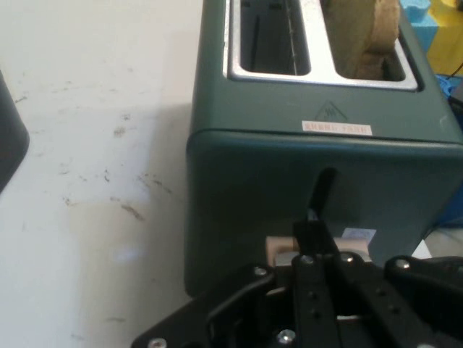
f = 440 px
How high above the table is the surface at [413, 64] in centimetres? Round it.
16
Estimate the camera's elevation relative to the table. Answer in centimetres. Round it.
28
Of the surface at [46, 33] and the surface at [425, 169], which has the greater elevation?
surface at [425, 169]
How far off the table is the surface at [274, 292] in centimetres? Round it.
16
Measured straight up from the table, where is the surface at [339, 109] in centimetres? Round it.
16
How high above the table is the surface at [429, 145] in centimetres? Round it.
16
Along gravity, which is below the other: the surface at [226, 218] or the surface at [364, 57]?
surface at [226, 218]
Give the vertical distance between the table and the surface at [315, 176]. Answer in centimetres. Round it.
14
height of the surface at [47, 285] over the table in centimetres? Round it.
0
